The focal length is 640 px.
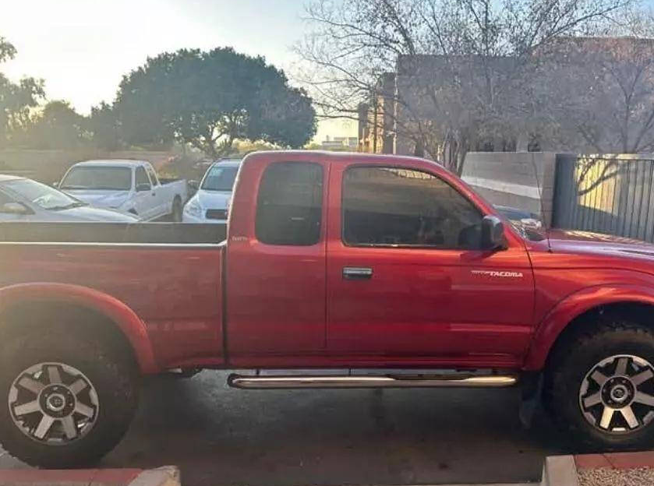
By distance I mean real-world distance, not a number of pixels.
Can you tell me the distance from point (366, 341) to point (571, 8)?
36.3 feet

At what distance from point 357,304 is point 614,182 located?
725 cm

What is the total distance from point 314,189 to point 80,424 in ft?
6.85

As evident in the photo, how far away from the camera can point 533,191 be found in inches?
509

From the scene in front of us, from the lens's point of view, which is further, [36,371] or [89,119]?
[89,119]

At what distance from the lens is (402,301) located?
4.07 metres

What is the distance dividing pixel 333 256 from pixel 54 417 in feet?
6.58

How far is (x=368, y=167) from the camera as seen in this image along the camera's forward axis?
424 cm

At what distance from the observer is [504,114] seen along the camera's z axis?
1283 centimetres

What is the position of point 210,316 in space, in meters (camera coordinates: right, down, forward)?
(-0.74, 0.47, 4.09)

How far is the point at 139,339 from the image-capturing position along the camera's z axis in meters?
4.06

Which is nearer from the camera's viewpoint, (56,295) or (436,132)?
(56,295)

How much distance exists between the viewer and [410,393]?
5465 millimetres

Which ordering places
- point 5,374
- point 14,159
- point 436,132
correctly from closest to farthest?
point 5,374, point 436,132, point 14,159

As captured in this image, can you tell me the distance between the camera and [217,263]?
13.3 feet

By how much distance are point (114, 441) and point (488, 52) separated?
36.7ft

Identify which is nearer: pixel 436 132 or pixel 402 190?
pixel 402 190

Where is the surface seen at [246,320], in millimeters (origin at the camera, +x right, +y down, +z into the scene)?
(-510, 496, 4100)

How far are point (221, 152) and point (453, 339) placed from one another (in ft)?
141

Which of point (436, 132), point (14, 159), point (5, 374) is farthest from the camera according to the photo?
point (14, 159)

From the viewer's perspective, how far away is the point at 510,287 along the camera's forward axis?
13.4 feet

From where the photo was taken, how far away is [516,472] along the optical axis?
4056 mm

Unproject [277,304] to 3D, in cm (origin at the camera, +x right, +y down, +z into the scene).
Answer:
(-31, 40, 409)
